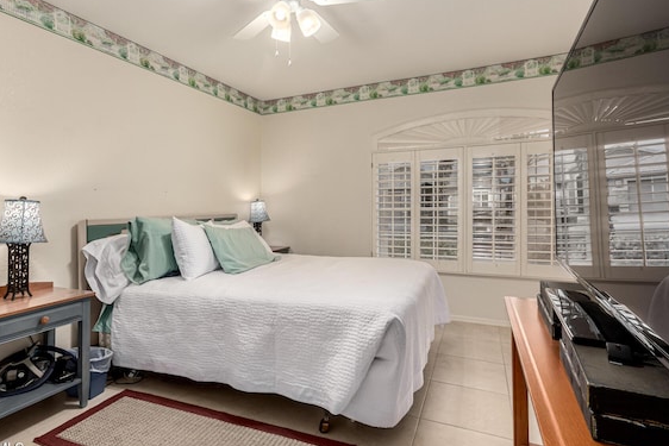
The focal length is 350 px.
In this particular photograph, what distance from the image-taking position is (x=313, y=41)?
9.40 ft

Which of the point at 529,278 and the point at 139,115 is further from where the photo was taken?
the point at 529,278

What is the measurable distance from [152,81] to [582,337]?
3.43 meters

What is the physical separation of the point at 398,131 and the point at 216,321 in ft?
9.23

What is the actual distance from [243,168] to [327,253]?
1468 mm

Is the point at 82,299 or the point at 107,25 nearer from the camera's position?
the point at 82,299

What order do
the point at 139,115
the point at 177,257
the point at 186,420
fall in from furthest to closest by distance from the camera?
1. the point at 139,115
2. the point at 177,257
3. the point at 186,420

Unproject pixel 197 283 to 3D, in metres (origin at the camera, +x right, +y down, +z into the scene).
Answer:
(-0.89, 0.39, 2.24)

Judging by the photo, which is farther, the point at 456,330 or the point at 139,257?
the point at 456,330

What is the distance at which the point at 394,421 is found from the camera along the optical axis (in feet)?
5.53

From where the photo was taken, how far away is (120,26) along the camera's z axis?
257cm

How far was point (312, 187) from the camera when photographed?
4.30 m

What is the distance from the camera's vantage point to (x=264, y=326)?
6.31 feet

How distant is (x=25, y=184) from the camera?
214cm

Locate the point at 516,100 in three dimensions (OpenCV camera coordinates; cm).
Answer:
(176, -119, 345)

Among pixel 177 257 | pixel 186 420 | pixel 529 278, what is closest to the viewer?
pixel 186 420

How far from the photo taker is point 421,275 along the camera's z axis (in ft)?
8.38

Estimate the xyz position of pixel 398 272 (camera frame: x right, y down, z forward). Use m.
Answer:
(0.45, 0.36, 2.53)

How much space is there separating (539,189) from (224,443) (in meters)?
3.30

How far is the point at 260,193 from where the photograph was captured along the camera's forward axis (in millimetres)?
4558

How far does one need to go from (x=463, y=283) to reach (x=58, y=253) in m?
3.52

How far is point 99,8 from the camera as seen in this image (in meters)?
2.34

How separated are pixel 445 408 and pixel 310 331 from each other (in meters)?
1.00
